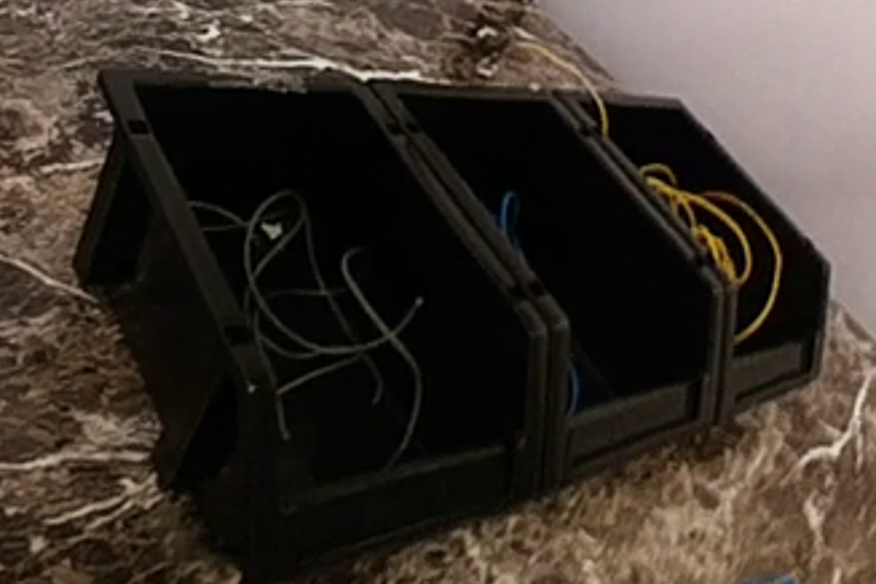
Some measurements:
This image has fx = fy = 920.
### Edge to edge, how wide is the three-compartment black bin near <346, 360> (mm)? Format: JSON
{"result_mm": 129}

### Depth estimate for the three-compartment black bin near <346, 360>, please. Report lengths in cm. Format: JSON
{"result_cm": 36.4}

